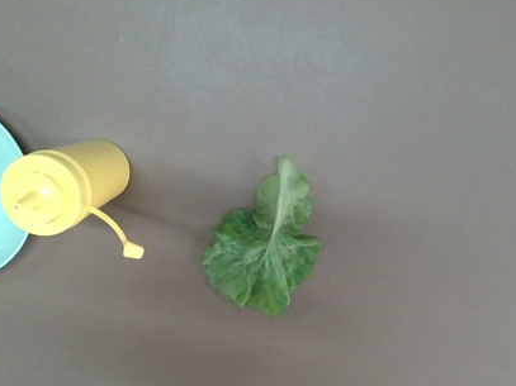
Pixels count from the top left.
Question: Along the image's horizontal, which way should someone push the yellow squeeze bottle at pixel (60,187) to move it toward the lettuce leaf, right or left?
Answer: right

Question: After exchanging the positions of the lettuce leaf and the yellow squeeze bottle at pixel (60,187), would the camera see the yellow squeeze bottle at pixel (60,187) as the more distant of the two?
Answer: yes

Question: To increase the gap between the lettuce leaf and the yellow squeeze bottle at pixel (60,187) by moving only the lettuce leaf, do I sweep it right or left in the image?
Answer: right

